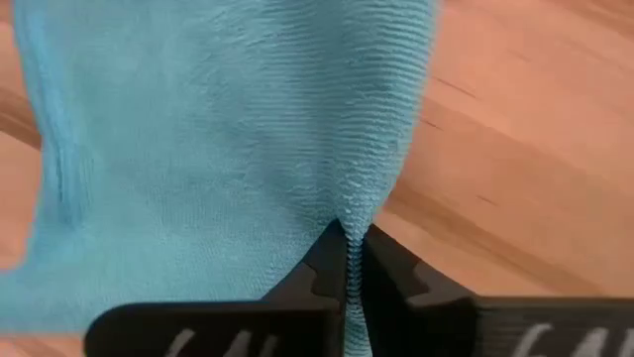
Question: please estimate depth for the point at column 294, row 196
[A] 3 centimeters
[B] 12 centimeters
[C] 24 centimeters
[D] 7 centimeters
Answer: B

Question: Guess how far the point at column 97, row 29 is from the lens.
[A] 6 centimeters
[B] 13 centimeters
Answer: B

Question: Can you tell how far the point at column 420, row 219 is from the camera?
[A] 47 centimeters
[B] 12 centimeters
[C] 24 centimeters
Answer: B

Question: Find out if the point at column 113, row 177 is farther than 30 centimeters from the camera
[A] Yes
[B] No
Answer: B

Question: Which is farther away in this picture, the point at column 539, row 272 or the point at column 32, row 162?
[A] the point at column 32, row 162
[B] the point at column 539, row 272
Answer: A

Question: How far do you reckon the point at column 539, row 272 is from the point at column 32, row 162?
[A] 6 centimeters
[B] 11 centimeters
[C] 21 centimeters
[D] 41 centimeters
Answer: C

